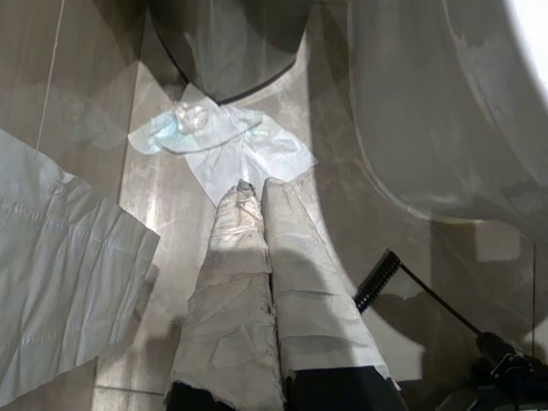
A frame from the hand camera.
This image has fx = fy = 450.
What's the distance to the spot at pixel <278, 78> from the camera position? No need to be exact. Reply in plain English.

The distance between the lens and the spot at pixel <278, 78> is 0.74 metres.

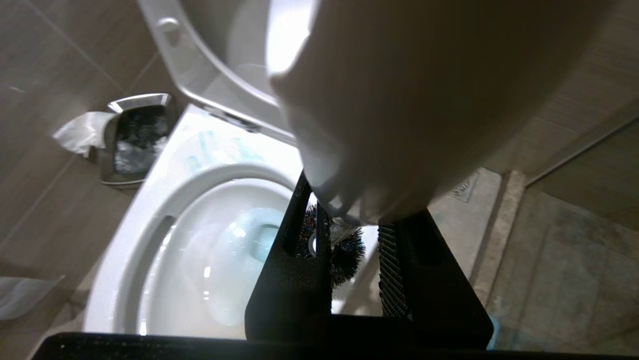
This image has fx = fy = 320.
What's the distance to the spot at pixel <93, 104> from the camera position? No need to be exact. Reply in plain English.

The distance between the lens and the spot at pixel <93, 104> is 0.75 metres.

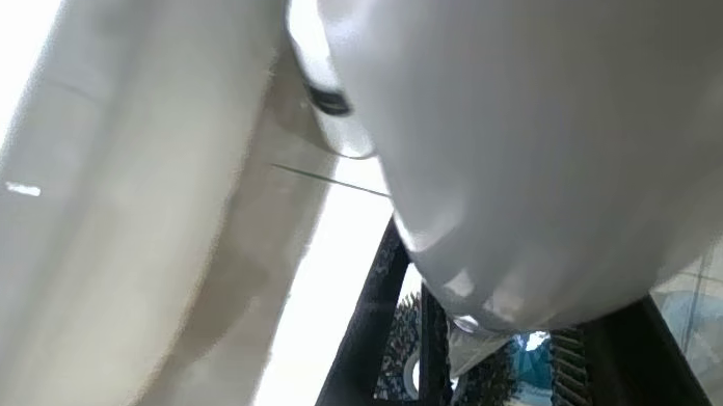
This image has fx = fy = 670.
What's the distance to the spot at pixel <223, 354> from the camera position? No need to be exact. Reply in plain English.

The distance between the lens and the spot at pixel <223, 354> is 0.63 metres.

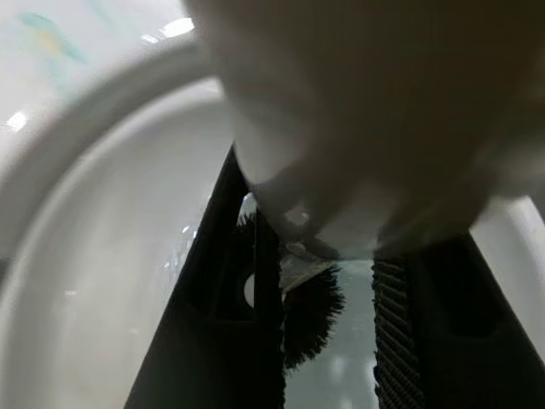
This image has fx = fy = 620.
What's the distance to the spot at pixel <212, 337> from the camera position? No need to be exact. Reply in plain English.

The distance between the lens and the spot at pixel <212, 337> is 0.08 metres.

